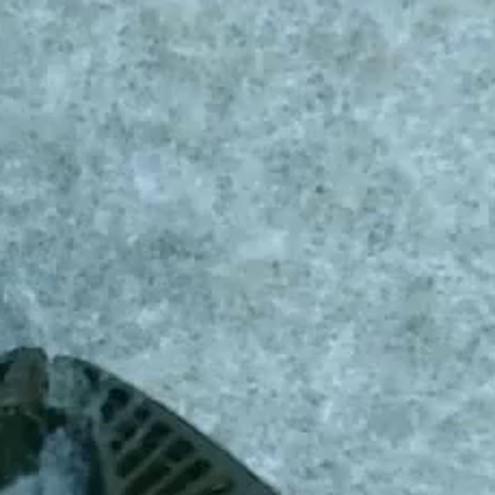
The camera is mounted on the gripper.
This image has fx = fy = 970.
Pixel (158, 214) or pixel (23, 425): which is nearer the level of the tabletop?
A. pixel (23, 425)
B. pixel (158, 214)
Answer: B.
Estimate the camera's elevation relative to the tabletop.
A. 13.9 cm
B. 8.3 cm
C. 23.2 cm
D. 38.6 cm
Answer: A.
